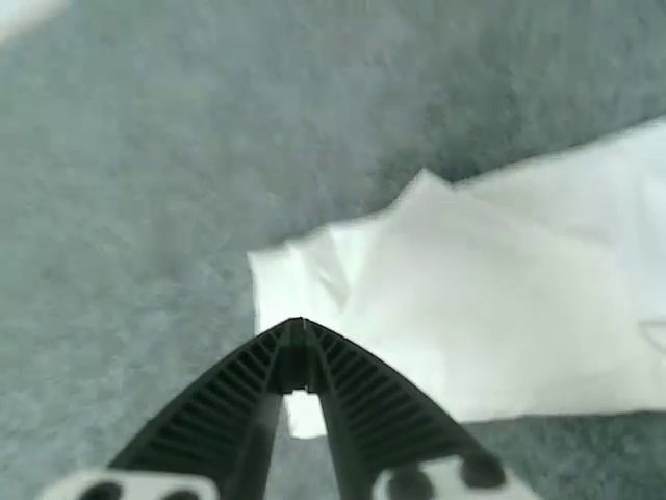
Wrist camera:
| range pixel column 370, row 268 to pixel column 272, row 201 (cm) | 7 |
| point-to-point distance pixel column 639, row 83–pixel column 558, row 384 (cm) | 15 |
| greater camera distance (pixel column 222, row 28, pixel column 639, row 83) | pixel column 222, row 28 |
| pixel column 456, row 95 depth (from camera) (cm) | 24 |
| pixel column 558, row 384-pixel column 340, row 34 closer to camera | pixel column 558, row 384 |
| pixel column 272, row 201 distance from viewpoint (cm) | 26 |
